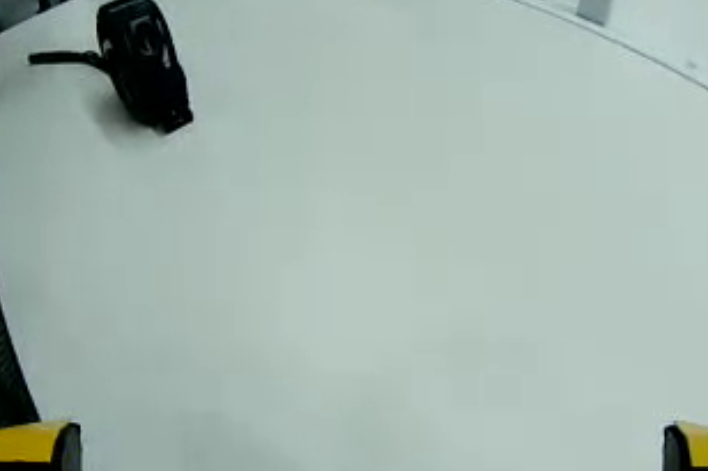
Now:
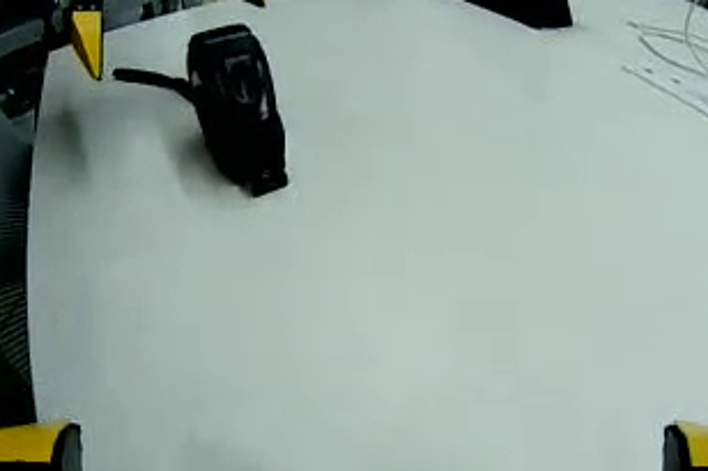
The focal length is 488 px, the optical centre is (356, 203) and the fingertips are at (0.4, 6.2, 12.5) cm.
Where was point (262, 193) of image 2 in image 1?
[173, 129]
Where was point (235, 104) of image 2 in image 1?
[141, 57]
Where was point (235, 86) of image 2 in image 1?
[140, 43]
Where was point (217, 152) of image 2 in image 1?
[130, 102]
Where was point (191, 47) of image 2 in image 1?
[99, 17]
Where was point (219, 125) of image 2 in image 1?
[129, 77]
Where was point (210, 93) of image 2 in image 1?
[119, 51]
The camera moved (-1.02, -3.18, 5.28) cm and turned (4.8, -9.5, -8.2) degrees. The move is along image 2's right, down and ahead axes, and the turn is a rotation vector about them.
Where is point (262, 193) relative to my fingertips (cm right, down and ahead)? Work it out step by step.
In image 1: (173, 129)
Lens distortion: too large to triangulate
Depth by eye ≈ 29.7 cm
Right of the camera = (x − centre x) × depth / focal length = (262 − 356) × 29.7 / 488 = -5.7 cm
Down from the camera = (y − centre y) × depth / focal length = (193 − 203) × 29.7 / 488 = -0.6 cm
Offset = (right, down, depth) − fingertips = (-5.7, -0.6, 29.7) − (0.4, 6.2, 12.5) = (-6.1, -6.8, 17.2) cm
Between the fingers? no
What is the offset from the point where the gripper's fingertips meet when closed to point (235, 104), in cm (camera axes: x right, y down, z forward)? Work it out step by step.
In image 1: (141, 57)
Lens distortion: too large to triangulate
Depth by eye ≈ 27.7 cm
Right of the camera ≈ -7.1 cm
Down from the camera ≈ -5.8 cm
Offset = (right, down, depth) − fingertips = (-7.1, -5.8, 27.7) − (0.4, 6.2, 12.5) = (-7.5, -12.0, 15.2) cm
Between the fingers? no
